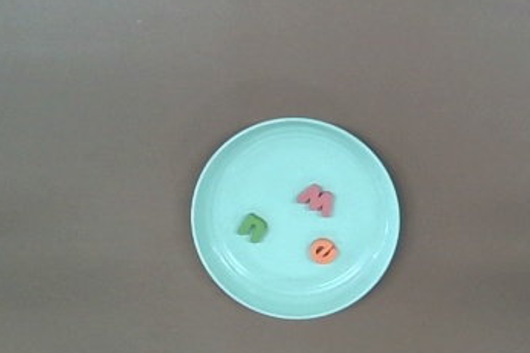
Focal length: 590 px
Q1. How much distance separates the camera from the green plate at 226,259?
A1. 58.6 cm.

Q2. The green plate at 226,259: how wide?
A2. 20.0 cm.

